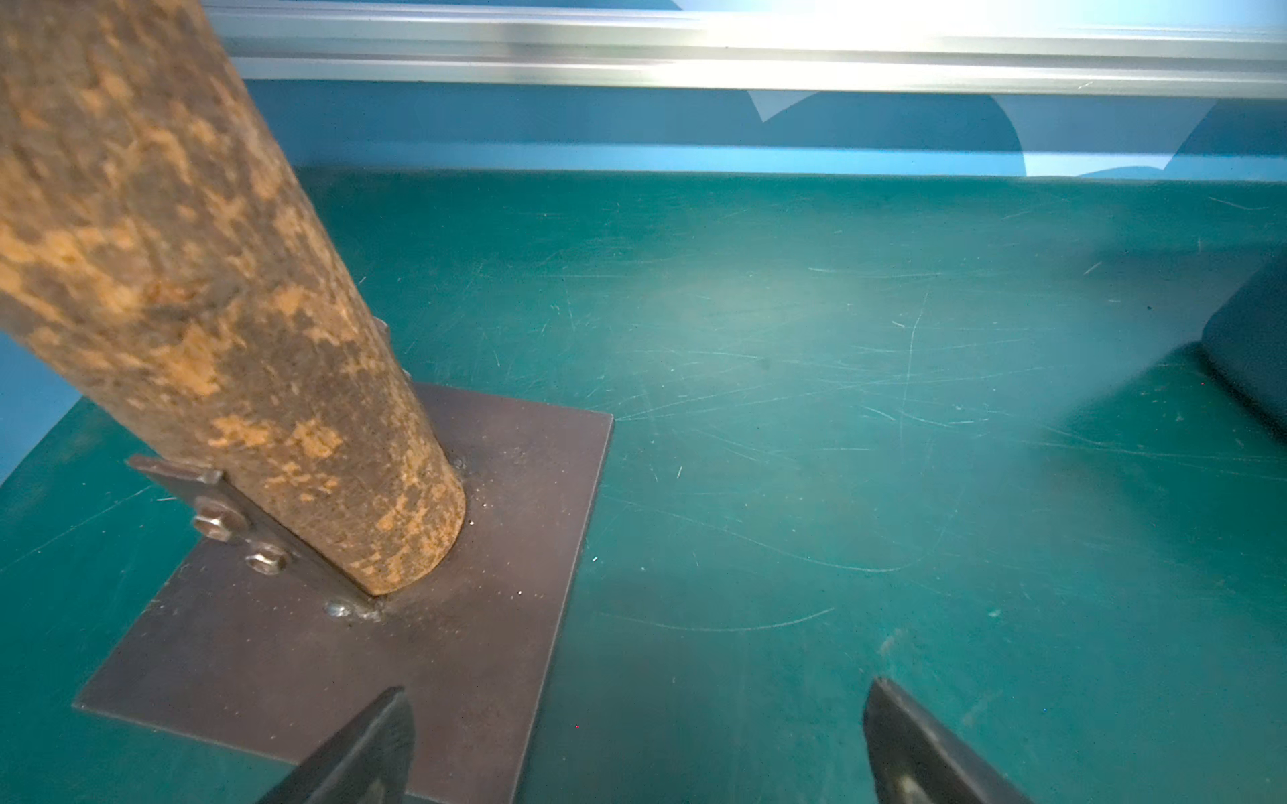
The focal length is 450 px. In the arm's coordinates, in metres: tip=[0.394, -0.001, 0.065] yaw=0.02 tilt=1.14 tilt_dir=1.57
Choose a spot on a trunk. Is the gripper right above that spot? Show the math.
Trunk: at (209, 314)
Where the gripper would land: (630, 717)
Offset right in the picture ≈ -0.075 m
Offset up in the picture ≈ 0.042 m
Picture right, in the arm's axes = (cos(yaw), sin(yaw)) = (cos(0.02), sin(0.02)) = (1.000, 0.020)
Picture up, in the arm's axes = (-sin(yaw), cos(yaw)) = (-0.020, 1.000)
Move = offset right × picture right + offset up × picture up = -0.075 × (1.000, 0.020) + 0.042 × (-0.020, 1.000) = (-0.076, 0.041) m
Target = tip + move = (0.394, -0.001) + (-0.076, 0.041) = (0.318, 0.040) m
Distance to move = √((-0.076)² + 0.041²) = 0.086 m
Lined up (within 0.02 m)? 0.086 ≥ 0.02, so no
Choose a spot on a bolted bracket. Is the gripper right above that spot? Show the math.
Bolted bracket: at (230, 518)
Where the gripper would land: (630, 717)
Offset right in the picture ≈ -0.092 m
Offset up in the picture ≈ 0.028 m
Picture right, in the arm's axes = (cos(yaw), sin(yaw)) = (cos(0.02), sin(0.02)) = (1.000, 0.020)
Picture up, in the arm's axes = (-sin(yaw), cos(yaw)) = (-0.020, 1.000)
Move = offset right × picture right + offset up × picture up = -0.092 × (1.000, 0.020) + 0.028 × (-0.020, 1.000) = (-0.093, 0.026) m
Target = tip + move = (0.394, -0.001) + (-0.093, 0.026) = (0.301, 0.025) m
Distance to move = √((-0.093)² + 0.026²) = 0.097 m
Lined up (within 0.02 m)? 0.097 ≥ 0.02, so no
